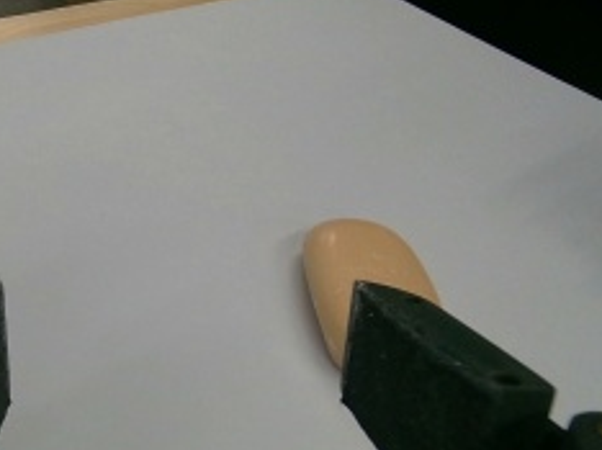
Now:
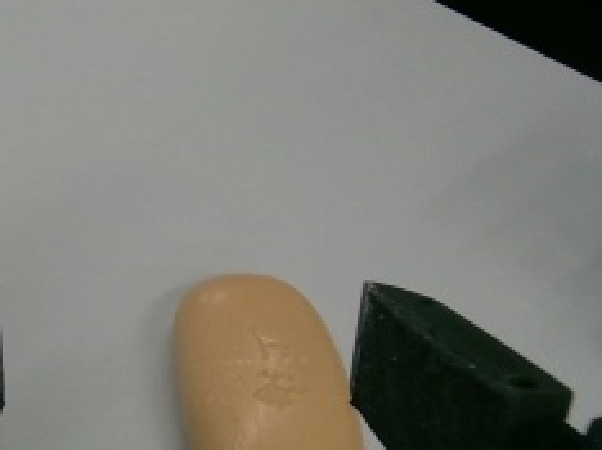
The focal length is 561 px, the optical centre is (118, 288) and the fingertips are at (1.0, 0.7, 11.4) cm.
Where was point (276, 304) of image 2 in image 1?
[376, 246]
